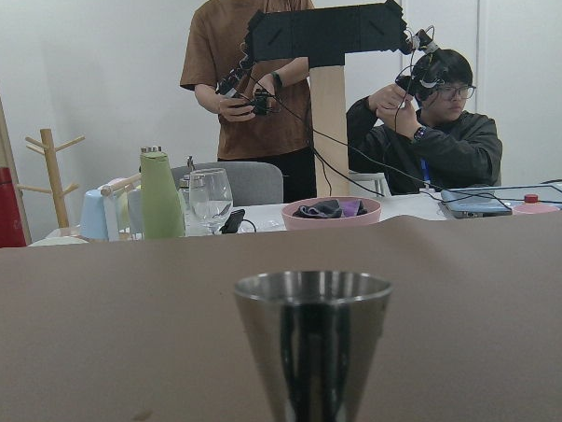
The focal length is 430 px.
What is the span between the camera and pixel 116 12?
236.7 cm

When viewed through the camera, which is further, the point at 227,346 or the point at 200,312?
the point at 200,312

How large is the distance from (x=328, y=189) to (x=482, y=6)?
1.778m

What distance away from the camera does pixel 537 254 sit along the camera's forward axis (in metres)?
0.506

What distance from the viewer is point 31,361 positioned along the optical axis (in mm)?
358

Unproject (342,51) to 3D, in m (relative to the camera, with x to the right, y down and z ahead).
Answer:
(0.168, -0.435, 1.193)

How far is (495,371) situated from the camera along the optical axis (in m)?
0.300

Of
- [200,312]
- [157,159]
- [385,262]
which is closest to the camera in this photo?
[200,312]

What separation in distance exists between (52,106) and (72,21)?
19.21 inches

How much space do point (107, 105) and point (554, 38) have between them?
99.29 inches

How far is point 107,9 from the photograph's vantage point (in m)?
2.364

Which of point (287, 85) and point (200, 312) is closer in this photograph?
point (200, 312)

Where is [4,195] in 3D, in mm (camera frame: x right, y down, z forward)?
(-518, -29, 808)

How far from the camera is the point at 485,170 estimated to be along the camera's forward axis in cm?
136.6

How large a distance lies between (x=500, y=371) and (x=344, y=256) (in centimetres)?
26.7

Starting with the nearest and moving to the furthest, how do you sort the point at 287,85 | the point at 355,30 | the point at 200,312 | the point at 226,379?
the point at 226,379 < the point at 200,312 < the point at 355,30 < the point at 287,85

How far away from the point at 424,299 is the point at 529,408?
0.159m

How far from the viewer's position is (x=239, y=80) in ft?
4.588

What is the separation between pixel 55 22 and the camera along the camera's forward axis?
238.1 cm

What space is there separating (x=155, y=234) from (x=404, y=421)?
57.5 cm

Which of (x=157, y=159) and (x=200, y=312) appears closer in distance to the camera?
(x=200, y=312)

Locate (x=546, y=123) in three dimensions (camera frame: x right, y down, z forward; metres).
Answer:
(1.525, -0.500, 2.490)

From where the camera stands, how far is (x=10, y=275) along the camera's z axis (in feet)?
1.889
